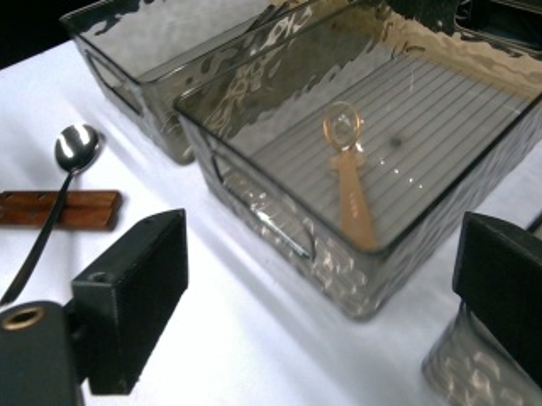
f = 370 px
Operator: Find the difference in distance from the camera, pixel (39, 126) versus pixel (121, 323). Use cm.
Robot: 29 cm
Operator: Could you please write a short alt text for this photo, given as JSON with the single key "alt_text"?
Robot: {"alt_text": "Black gripper fingers above a white surface with translucent plastic bins, one holding an amber utensil, and a metal spoon to the left"}
Operator: From this vantage point, how far off is pixel (243, 181) (cm)?
Robot: 20 cm
Operator: The metal spoon located at (53, 210) — depth (cm)?
Robot: 26 cm
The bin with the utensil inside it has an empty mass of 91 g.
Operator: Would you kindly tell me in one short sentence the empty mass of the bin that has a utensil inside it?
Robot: The bin has an empty mass of 91 g.
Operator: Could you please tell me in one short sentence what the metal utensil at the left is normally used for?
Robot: It is a spoon, normally used for stirring, scooping or eating food.
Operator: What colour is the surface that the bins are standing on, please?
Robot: White
